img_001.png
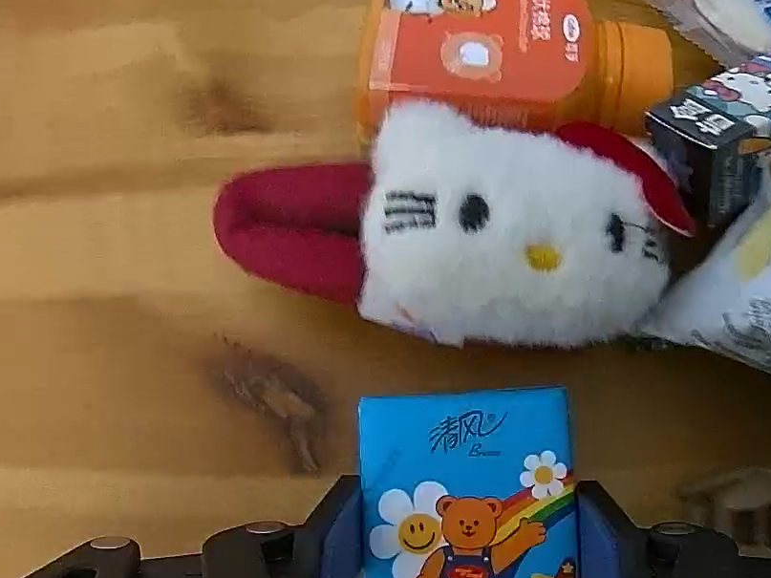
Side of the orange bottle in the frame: right.
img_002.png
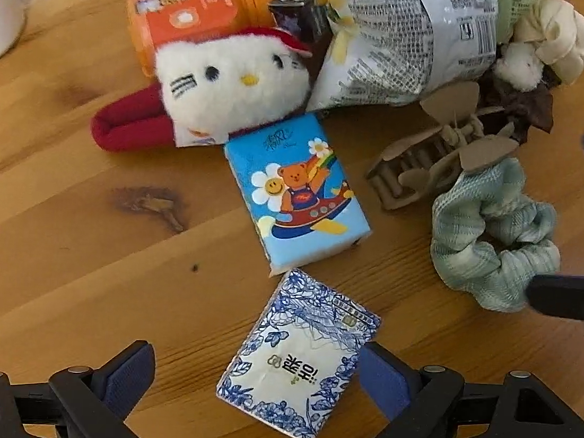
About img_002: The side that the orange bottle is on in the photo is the left.
